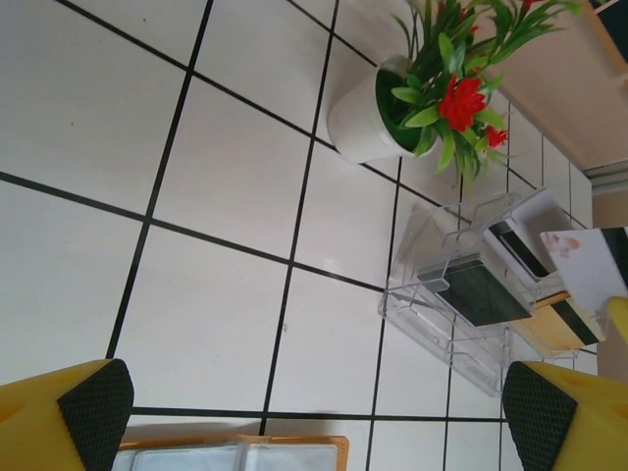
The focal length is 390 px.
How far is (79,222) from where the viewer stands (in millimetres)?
197

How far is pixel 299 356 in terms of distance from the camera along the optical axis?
0.27m

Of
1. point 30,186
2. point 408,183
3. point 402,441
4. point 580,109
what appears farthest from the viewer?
point 580,109

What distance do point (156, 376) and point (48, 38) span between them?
0.18 metres

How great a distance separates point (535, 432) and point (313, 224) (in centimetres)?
21.8

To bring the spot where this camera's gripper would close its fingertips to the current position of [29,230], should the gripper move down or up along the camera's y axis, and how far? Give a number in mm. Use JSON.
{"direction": "up", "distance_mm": 38}

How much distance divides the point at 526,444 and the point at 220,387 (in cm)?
18.3

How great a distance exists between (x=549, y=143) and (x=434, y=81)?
46.3 centimetres

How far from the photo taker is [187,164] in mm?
235

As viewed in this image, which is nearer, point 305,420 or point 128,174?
point 128,174

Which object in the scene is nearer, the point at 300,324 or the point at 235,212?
the point at 235,212

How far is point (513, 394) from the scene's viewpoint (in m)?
0.09

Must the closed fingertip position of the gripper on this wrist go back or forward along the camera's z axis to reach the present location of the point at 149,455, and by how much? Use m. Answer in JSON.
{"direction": "forward", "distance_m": 0.101}

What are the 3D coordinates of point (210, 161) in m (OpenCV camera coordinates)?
(-0.064, -0.048, 0.244)

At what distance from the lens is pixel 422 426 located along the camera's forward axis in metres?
0.34

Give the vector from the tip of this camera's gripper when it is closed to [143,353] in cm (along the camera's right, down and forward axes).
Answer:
(-9.2, 2.8, 11.4)

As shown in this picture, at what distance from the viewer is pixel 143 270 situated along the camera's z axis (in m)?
0.21

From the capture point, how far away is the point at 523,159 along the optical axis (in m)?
0.52

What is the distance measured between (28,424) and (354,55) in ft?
1.13

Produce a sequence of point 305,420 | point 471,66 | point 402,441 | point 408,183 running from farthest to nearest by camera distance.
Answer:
point 408,183
point 402,441
point 305,420
point 471,66

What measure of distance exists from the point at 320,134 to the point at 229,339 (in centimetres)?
16.7

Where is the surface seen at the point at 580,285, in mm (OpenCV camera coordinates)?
(200, 35, 286)

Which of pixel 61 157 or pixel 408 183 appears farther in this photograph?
pixel 408 183

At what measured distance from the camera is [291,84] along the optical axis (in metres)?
0.29

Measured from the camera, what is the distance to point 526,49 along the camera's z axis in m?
0.47

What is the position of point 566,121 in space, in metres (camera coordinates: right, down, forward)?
(0.396, -0.181, 0.597)

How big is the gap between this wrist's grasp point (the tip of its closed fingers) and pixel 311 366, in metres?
0.19
